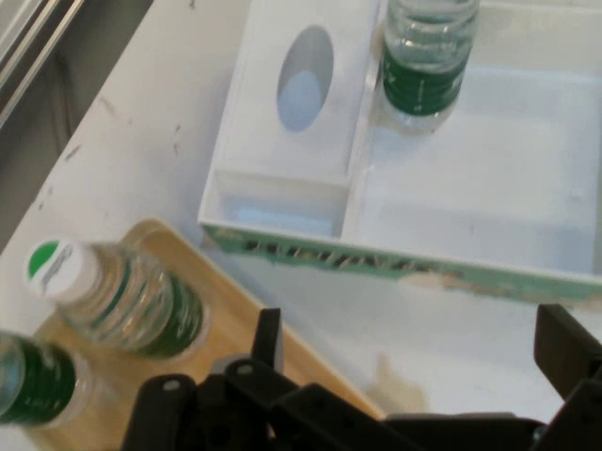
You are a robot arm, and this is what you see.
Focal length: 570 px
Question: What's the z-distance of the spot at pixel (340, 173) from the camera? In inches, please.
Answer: 15.7 in

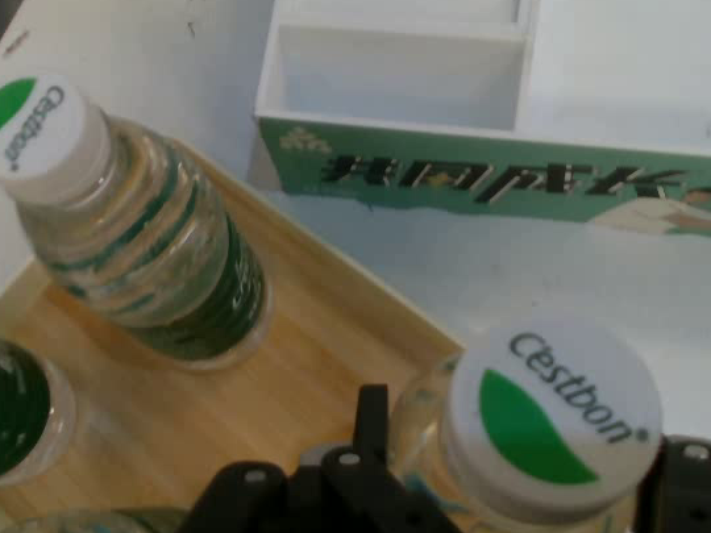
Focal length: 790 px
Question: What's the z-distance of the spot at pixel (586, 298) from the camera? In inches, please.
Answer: 14.4 in

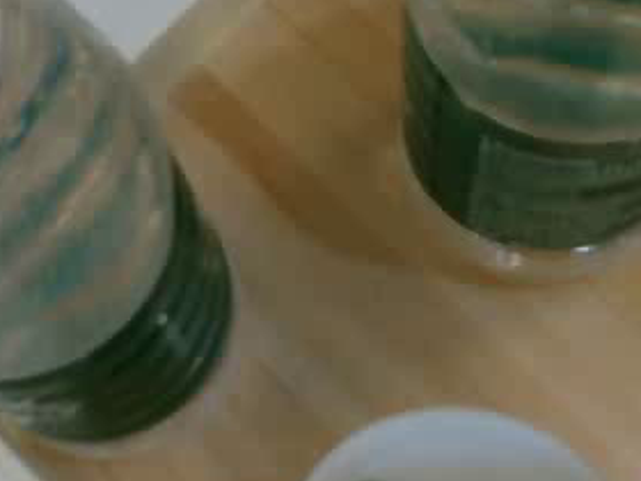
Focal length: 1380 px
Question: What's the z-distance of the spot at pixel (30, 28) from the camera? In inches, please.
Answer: 7.2 in

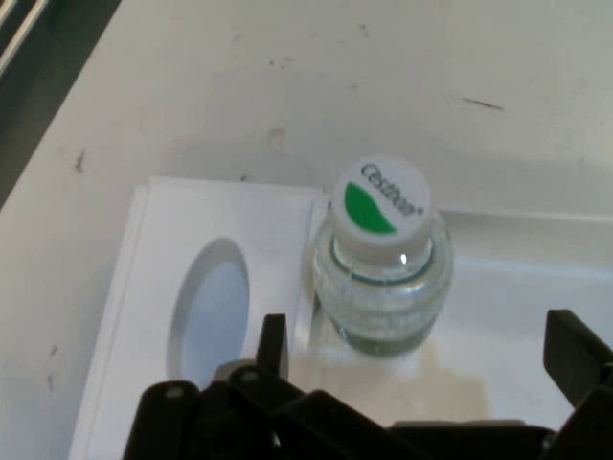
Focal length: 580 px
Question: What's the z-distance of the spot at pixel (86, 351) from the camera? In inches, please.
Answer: 15.0 in

